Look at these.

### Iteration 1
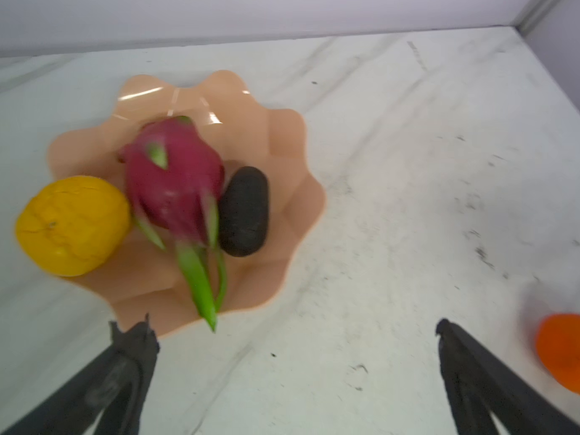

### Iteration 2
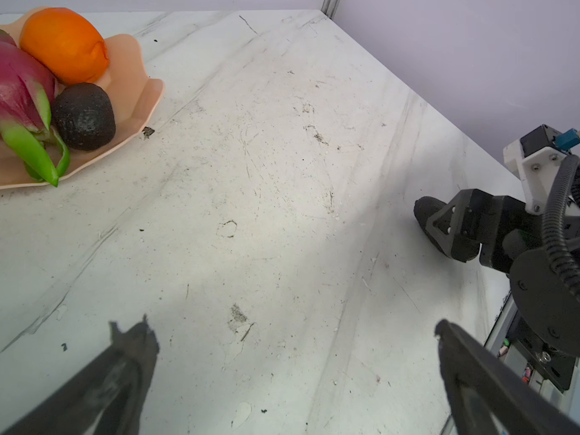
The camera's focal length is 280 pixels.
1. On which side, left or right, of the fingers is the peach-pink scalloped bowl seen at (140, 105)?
That's left.
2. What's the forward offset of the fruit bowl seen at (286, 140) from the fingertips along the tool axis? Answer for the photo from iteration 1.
The fruit bowl seen at (286, 140) is 0.245m ahead.
